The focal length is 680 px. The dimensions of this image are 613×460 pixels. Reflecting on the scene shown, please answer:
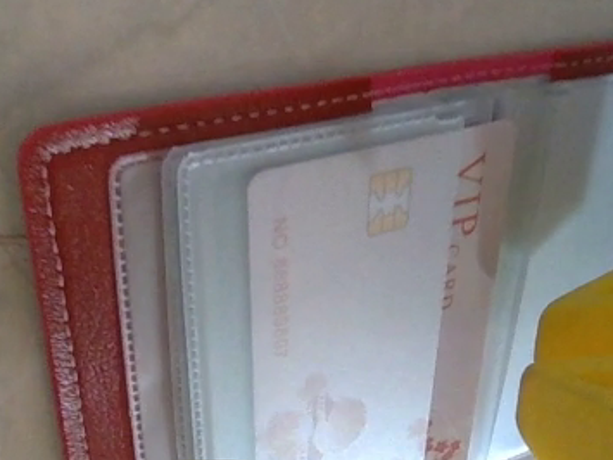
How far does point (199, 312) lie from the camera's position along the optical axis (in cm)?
11.0

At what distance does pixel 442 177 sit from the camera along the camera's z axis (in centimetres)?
12.6

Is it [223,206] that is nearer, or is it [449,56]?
[223,206]

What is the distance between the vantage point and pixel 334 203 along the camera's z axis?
4.55 inches

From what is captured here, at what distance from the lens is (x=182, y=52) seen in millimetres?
100

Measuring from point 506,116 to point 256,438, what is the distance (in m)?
0.076

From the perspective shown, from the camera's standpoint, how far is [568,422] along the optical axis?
0.377ft

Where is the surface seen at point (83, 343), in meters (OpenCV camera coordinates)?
(-0.036, 0.018, 0.105)

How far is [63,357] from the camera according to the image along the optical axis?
10.4cm

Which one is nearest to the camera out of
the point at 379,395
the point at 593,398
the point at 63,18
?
the point at 63,18

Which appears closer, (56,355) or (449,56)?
(56,355)

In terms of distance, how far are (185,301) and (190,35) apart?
0.042 meters

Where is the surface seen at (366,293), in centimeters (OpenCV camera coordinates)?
(1.1, 1.2, 12.6)

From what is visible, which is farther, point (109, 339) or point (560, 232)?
point (560, 232)

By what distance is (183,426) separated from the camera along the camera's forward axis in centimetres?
11.9

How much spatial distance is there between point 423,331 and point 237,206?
2.04 inches

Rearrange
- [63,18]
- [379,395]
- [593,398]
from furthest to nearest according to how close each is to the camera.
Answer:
[379,395], [593,398], [63,18]

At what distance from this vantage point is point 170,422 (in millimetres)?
119

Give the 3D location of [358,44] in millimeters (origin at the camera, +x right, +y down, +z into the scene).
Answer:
(8, -31, 115)

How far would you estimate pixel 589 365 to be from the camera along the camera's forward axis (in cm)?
11.8

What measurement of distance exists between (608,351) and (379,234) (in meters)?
0.051

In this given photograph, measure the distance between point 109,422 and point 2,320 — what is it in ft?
0.087
